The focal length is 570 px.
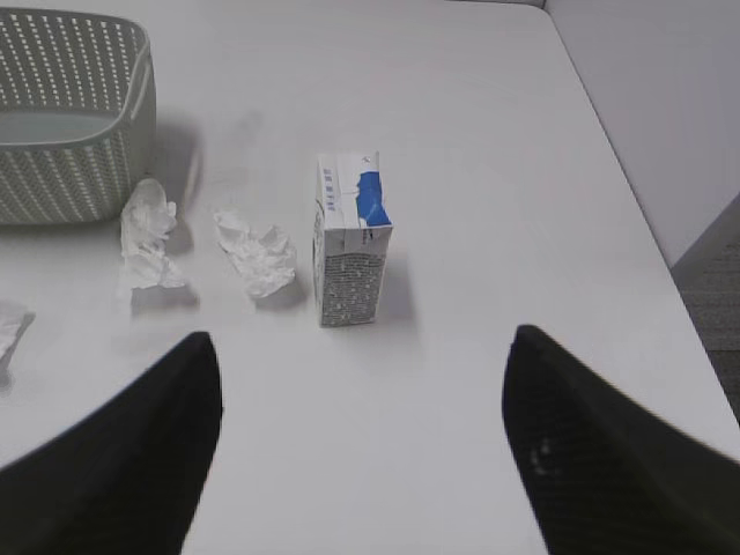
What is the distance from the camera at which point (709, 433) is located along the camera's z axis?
37.3 centimetres

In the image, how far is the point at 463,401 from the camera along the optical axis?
0.369m

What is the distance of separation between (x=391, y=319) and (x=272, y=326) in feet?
0.273

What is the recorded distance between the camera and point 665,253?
0.465 metres

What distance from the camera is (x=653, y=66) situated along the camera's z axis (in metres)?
0.479

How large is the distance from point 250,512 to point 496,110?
0.417 metres

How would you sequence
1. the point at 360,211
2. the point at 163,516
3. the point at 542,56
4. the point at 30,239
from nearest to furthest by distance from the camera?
the point at 163,516 < the point at 360,211 < the point at 30,239 < the point at 542,56

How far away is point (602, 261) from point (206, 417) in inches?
15.93

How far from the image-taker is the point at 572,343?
403mm

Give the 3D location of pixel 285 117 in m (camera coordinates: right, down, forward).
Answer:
(-0.080, -0.128, 0.522)

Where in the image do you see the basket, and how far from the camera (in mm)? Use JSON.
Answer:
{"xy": [69, 152], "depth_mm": 355}

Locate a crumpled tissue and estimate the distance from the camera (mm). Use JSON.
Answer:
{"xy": [257, 253], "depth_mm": 392}

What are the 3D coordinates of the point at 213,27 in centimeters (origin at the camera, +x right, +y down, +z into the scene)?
(-16.6, -23.9, 59.5)

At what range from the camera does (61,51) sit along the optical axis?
0.451m

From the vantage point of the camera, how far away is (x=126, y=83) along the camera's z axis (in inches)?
18.47

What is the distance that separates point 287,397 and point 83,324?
5.72 inches

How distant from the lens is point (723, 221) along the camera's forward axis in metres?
0.411

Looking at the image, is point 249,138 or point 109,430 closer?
point 109,430

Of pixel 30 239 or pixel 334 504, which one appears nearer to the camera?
pixel 334 504

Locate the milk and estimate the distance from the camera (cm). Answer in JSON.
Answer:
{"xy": [349, 243], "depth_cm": 32.2}
